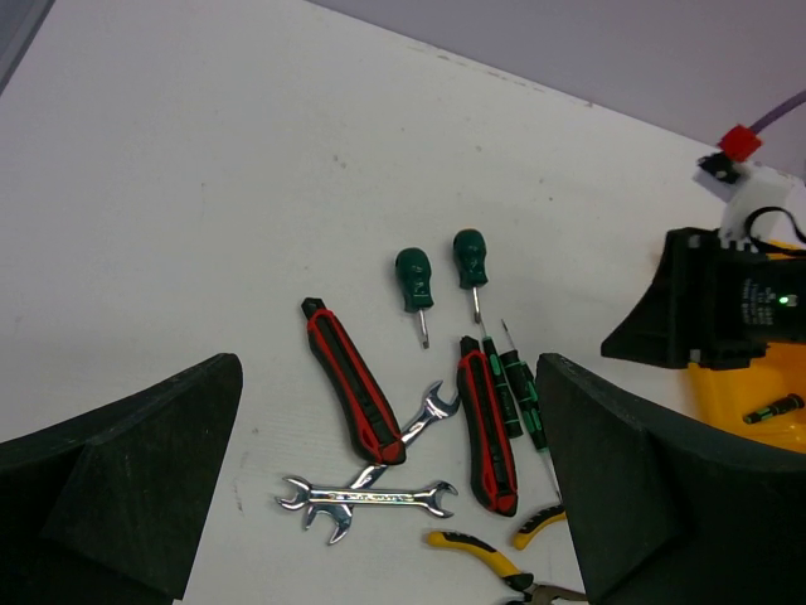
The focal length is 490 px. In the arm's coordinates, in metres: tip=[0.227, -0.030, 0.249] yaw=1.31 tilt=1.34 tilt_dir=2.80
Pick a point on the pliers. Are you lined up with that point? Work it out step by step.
Pliers: at (519, 580)
Where the gripper would land if lowered straight down: (288, 469)
Gap right in the image ≈ 0.188 m
Gap up in the image ≈ -0.079 m
Image right, in the arm's axes = (cos(yaw), sin(yaw)) = (cos(1.31), sin(1.31)) = (0.258, 0.966)
Image up, in the arm's axes = (-sin(yaw), cos(yaw)) = (-0.966, 0.258)
Move = gap right × image right + gap up × image up = 0.188 × (0.258, 0.966) + (-0.079) × (-0.966, 0.258) = (0.125, 0.161) m
Goal = tip + move = (0.227, -0.030) + (0.125, 0.161) = (0.352, 0.131) m
Distance to move = √(0.125² + 0.161²) = 0.204 m
Lined up (within 0.02 m)? 0.204 ≥ 0.02, so no
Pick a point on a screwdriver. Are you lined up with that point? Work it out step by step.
Screwdriver: at (469, 242)
Where the gripper would land if lowered straight down: (288, 469)
Gap right in the image ≈ 0.152 m
Gap up in the image ≈ 0.221 m
Image right, in the arm's axes = (cos(yaw), sin(yaw)) = (cos(1.31), sin(1.31)) = (0.258, 0.966)
Image up, in the arm's axes = (-sin(yaw), cos(yaw)) = (-0.966, 0.258)
Move = gap right × image right + gap up × image up = 0.152 × (0.258, 0.966) + 0.221 × (-0.966, 0.258) = (-0.174, 0.204) m
Goal = tip + move = (0.227, -0.030) + (-0.174, 0.204) = (0.053, 0.174) m
Distance to move = √((-0.174)² + 0.204²) = 0.268 m
Lined up (within 0.02 m)? 0.268 ≥ 0.02, so no
